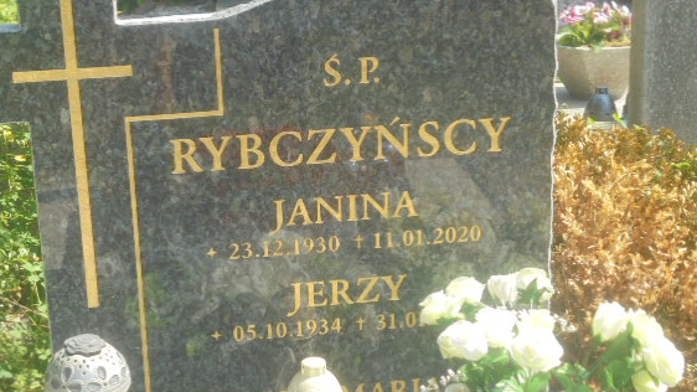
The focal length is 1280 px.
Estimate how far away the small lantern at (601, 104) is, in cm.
416.9
